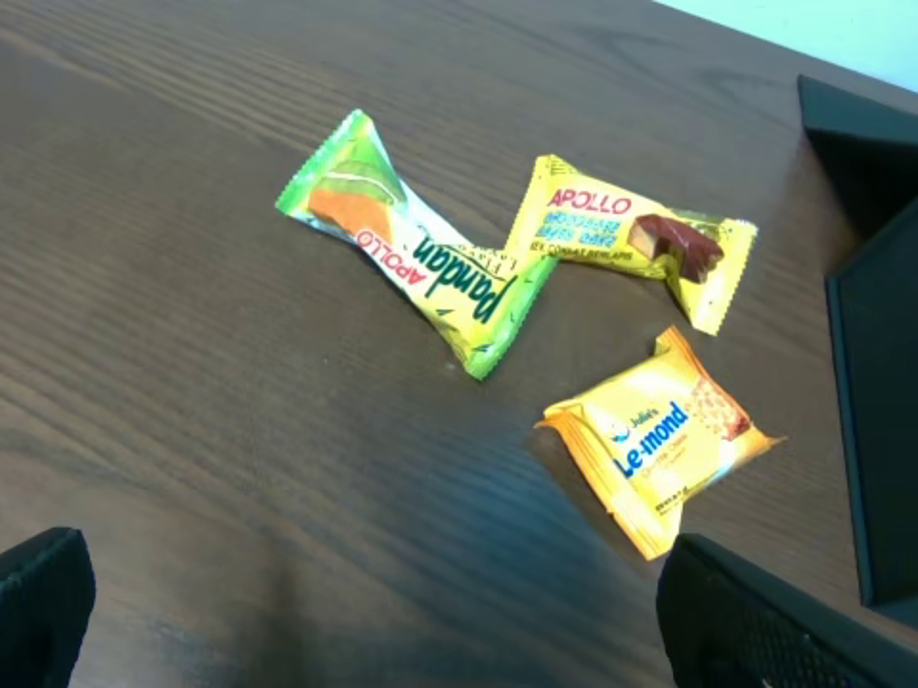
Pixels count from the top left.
fingertips to the yellow packet near (658, 430), forward component along the tool axis only, in cm? Round it.
Answer:
11 cm
Lateral shift needed to align the end effector with the yellow packet near (658, 430), in cm? Round it.
Answer:
Right: 10 cm
How far would my fingertips travel in a straight line to get to the green packet near (471, 285), in cm? Round it.
Answer:
16 cm
